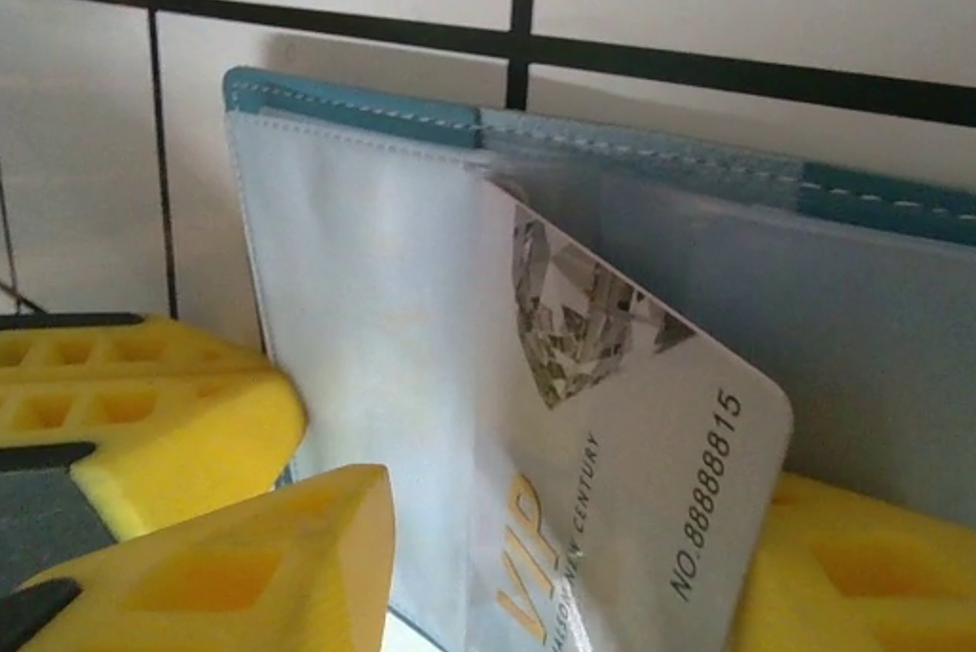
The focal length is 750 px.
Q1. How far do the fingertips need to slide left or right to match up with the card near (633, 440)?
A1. 10 millimeters right.

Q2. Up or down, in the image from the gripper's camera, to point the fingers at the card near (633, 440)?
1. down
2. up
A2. 2

